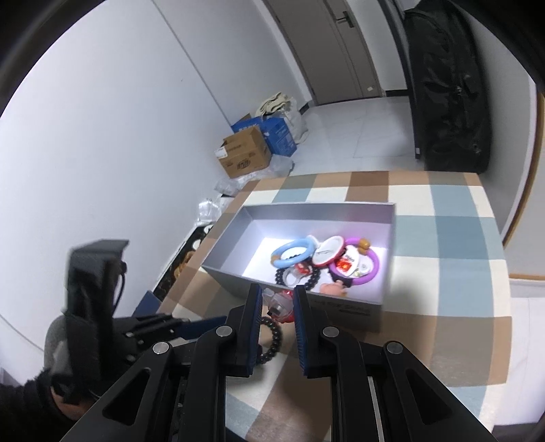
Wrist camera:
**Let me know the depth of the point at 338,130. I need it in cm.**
Looks like 146.6cm.

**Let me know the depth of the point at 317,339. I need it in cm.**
Looks like 7.4cm.

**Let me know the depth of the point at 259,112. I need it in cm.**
Looks like 134.8cm.

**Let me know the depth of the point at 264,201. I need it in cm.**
Looks like 36.9cm.

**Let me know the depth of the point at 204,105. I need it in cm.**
Looks like 107.7cm.

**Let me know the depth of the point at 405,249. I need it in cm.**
Looks like 19.6cm.

